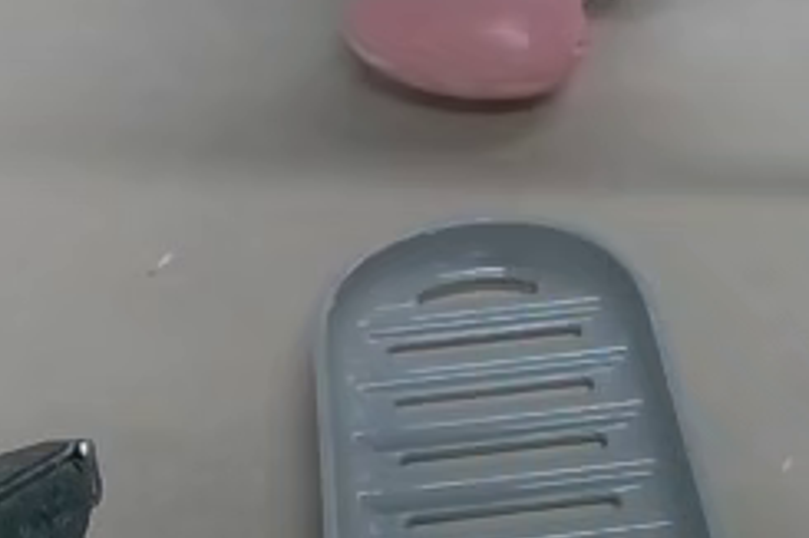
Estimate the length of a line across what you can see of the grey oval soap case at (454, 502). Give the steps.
Actual span ~ 5.6 cm
Endpoints: (325, 529), (688, 456)
Span in the image = sqrt((688 - 325)**2 + (529 - 456)**2) = 370 px
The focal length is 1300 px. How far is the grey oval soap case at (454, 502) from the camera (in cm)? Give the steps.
Distance from the camera = focal length * actual span / span in the image = 1300 * 5.6 / 370 = 19.7 cm
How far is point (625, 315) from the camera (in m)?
0.220
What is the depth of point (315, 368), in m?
0.208
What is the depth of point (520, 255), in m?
0.229
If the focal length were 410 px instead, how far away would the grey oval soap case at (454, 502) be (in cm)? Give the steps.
Distance from the camera = focal length * actual span / span in the image = 410 * 5.6 / 370 = 6.2 cm
